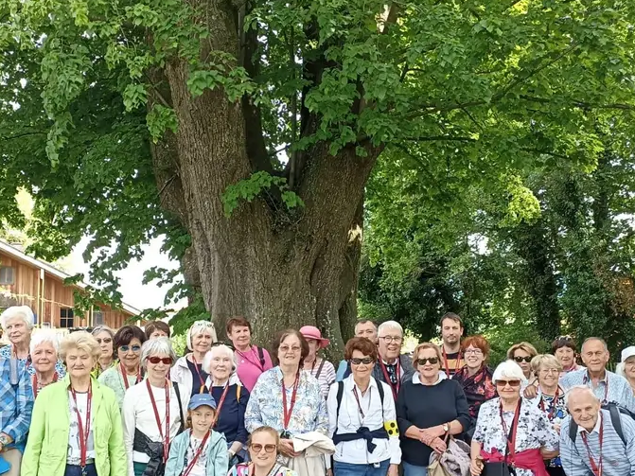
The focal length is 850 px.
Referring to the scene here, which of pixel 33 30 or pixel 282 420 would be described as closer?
pixel 282 420

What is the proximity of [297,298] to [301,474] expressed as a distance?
4.62 metres

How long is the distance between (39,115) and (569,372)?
8227 millimetres

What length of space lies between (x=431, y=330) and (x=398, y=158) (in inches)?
525

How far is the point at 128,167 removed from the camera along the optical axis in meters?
12.2

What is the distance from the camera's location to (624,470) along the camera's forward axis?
6238mm

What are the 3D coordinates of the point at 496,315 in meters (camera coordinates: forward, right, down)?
(27.20, 5.70, 2.50)

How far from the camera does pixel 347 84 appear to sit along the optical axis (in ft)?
32.5

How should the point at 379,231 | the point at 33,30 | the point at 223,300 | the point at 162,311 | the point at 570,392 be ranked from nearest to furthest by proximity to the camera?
the point at 570,392, the point at 33,30, the point at 223,300, the point at 162,311, the point at 379,231

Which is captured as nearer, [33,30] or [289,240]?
[33,30]

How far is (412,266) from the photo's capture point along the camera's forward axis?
25162 mm

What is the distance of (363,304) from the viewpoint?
27039mm

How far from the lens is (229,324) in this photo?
8.23 m

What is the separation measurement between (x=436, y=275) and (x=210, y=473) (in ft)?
68.2

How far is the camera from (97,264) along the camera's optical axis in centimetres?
1538

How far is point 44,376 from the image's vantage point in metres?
6.51

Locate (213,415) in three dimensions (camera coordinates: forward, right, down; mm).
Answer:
(6443, -804, 1371)

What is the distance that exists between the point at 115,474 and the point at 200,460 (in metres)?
0.64

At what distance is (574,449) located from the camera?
656 cm

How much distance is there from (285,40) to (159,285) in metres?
5.70

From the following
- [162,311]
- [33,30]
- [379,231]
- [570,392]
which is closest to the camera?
[570,392]

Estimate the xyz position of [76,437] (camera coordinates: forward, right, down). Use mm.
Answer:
(6135, -1782, 1473)

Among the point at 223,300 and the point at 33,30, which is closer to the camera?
the point at 33,30
